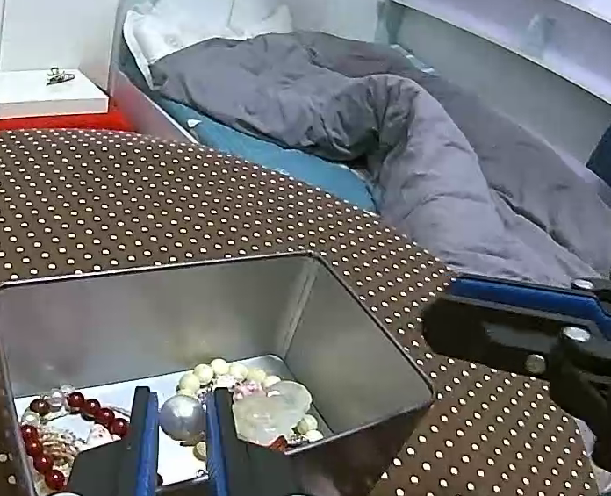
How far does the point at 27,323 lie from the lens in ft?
0.582

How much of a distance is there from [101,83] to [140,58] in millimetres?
246

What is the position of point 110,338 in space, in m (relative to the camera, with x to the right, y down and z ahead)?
(-0.077, 0.036, 0.206)

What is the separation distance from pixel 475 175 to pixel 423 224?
18.3 cm

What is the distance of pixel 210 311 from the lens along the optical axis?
227 mm

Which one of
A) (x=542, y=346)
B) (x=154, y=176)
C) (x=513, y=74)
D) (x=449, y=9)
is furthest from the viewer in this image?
(x=449, y=9)

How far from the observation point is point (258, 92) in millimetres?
1327

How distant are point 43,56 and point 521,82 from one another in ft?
5.142

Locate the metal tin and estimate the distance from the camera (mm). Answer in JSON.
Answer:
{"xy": [355, 361], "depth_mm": 223}

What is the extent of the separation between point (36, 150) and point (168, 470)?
29.1cm

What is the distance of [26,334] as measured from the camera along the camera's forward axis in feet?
0.593

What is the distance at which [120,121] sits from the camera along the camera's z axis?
4.570 feet

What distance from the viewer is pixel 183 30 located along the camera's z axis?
1.591 m

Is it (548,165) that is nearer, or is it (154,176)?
(154,176)

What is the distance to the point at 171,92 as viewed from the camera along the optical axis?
1.365m

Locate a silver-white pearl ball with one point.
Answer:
(181, 415)

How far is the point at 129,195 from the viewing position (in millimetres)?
367

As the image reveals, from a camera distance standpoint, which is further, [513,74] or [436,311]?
[513,74]

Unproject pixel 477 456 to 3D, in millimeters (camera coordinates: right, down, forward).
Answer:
(93, 104, 257)
